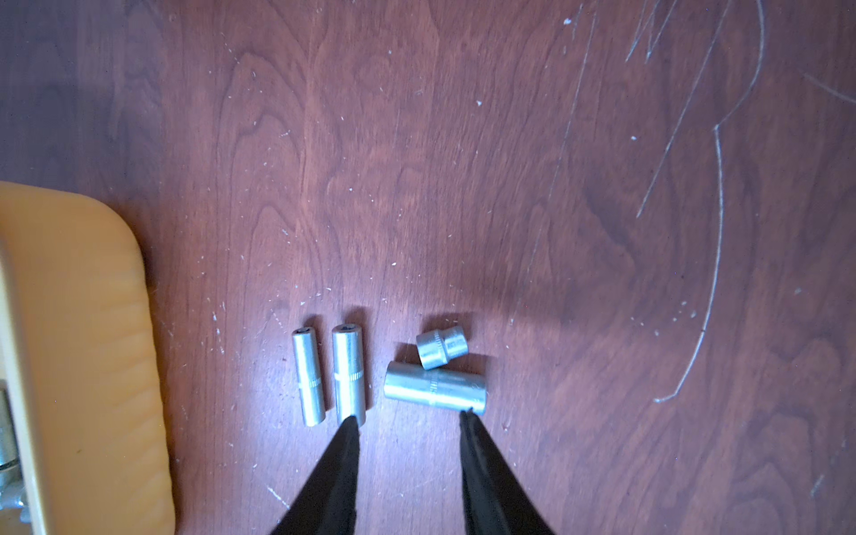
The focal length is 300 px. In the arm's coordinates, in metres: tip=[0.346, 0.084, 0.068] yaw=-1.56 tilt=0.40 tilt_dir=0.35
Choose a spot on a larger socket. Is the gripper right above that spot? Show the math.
Larger socket: pixel (435, 387)
Where the gripper would land: (432, 373)
Gap right in the picture ≈ 0.002 m
Gap up in the picture ≈ -0.006 m
Picture right, in the arm's axes = (cos(yaw), sin(yaw)) = (cos(-1.56), sin(-1.56)) = (0.011, -1.000)
Picture up, in the arm's axes = (-sin(yaw), cos(yaw)) = (1.000, 0.011)
Move = gap right × picture right + gap up × picture up = 0.002 × (0.011, -1.000) + (-0.006) × (1.000, 0.011) = (-0.006, -0.002) m
Target = tip + move = (0.346, 0.084) + (-0.006, -0.002) = (0.340, 0.082) m
Length of the move = √((-0.006)² + (-0.002)²) = 0.006 m
Lined up (within 0.02 m)? 0.006 < 0.02, so yes
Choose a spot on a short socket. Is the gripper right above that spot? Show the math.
Short socket: pixel (442, 352)
Where the gripper would land: (432, 373)
Gap right in the picture ≈ 0.005 m
Gap up in the picture ≈ 0.010 m
Picture right, in the arm's axes = (cos(yaw), sin(yaw)) = (cos(-1.56), sin(-1.56)) = (0.011, -1.000)
Picture up, in the arm's axes = (-sin(yaw), cos(yaw)) = (1.000, 0.011)
Move = gap right × picture right + gap up × picture up = 0.005 × (0.011, -1.000) + 0.010 × (1.000, 0.011) = (0.010, -0.005) m
Target = tip + move = (0.346, 0.084) + (0.010, -0.005) = (0.356, 0.079) m
Length of the move = √(0.010² + (-0.005)²) = 0.011 m
Lined up (within 0.02 m)? 0.011 < 0.02, so yes
